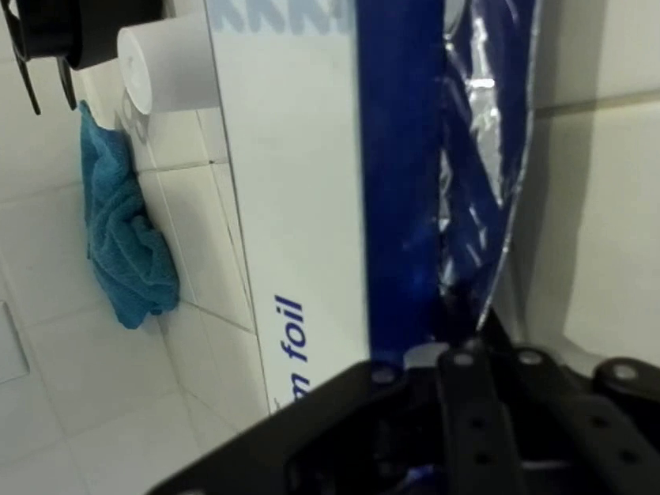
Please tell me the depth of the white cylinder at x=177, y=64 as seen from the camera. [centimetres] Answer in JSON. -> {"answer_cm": 26}
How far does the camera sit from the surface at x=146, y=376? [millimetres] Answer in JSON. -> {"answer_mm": 611}
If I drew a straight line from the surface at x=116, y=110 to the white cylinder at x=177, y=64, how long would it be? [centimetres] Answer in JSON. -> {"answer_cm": 27}
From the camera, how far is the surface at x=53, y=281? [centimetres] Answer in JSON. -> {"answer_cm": 56}
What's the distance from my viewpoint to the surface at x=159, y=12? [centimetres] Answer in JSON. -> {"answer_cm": 35}
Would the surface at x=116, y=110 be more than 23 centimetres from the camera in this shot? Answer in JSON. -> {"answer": true}
